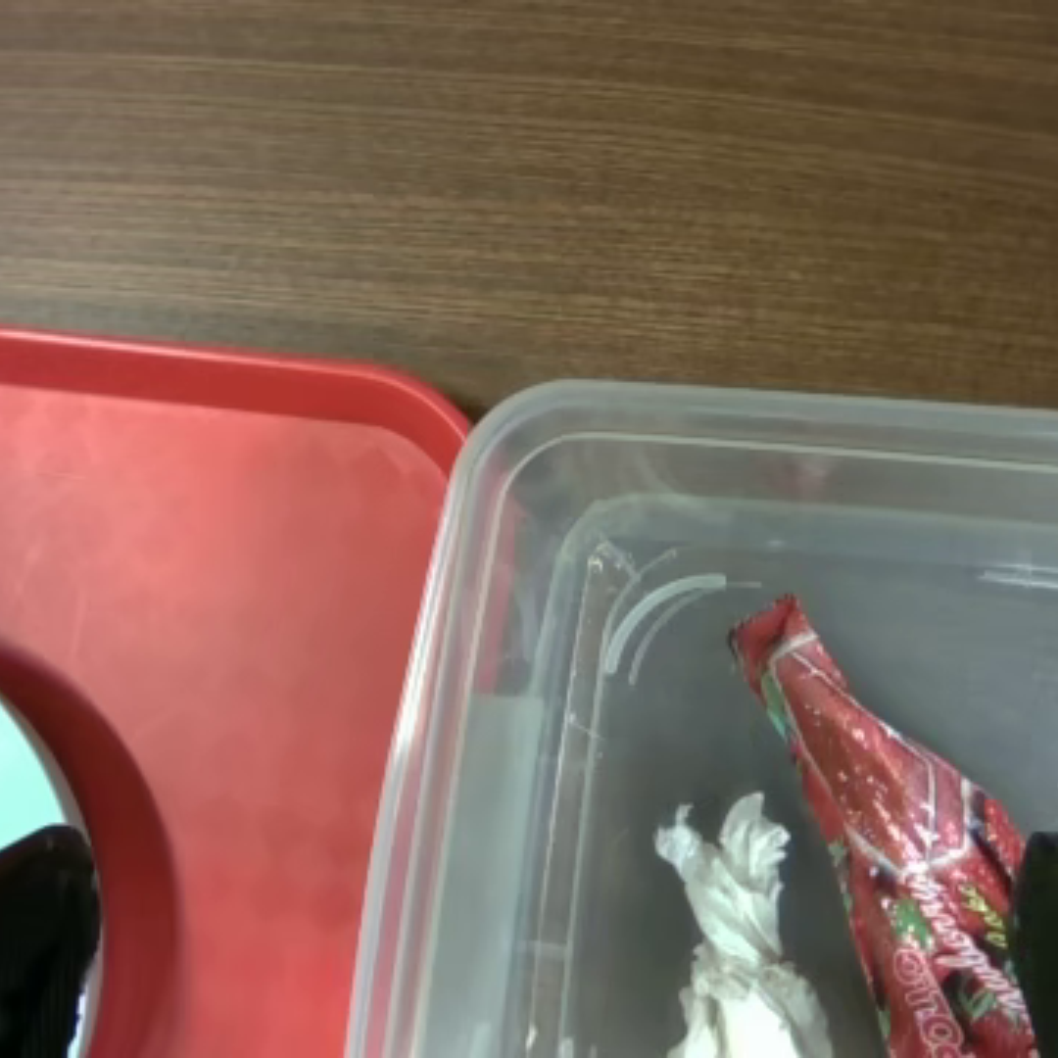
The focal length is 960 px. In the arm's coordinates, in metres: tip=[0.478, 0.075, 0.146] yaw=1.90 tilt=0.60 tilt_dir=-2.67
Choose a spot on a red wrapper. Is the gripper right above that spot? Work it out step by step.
Red wrapper: pixel (924, 839)
Where the gripper would land: (615, 761)
Offset right in the image ~ 0.070 m
Offset up in the image ~ -0.014 m
Image right, in the arm's axes = (cos(yaw), sin(yaw)) = (cos(1.90), sin(1.90)) = (-0.323, 0.946)
Image up, in the arm's axes = (-sin(yaw), cos(yaw)) = (-0.946, -0.323)
Move = offset right * image right + offset up * image up = 0.070 * (-0.323, 0.946) + (-0.014) * (-0.946, -0.323) = (-0.009, 0.071) m
Target = tip + move = (0.478, 0.075) + (-0.009, 0.071) = (0.469, 0.146) m
Distance to move = sqrt((-0.009)**2 + 0.071**2) = 0.072 m
Lined up (within 0.02 m)? 0.072 >= 0.02, so no
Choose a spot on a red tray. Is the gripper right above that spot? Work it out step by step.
Red tray: pixel (133, 515)
Where the gripper would land: (615, 761)
Offset right in the image ~ -0.137 m
Offset up in the image ~ 0.066 m
Image right, in the arm's axes = (cos(yaw), sin(yaw)) = (cos(1.90), sin(1.90)) = (-0.323, 0.946)
Image up, in the arm's axes = (-sin(yaw), cos(yaw)) = (-0.946, -0.323)
Move = offset right * image right + offset up * image up = -0.137 * (-0.323, 0.946) + 0.066 * (-0.946, -0.323) = (-0.018, -0.151) m
Target = tip + move = (0.478, 0.075) + (-0.018, -0.151) = (0.460, -0.076) m
Distance to move = sqrt((-0.018)**2 + (-0.151)**2) = 0.152 m
Lined up (within 0.02 m)? 0.152 >= 0.02, so no
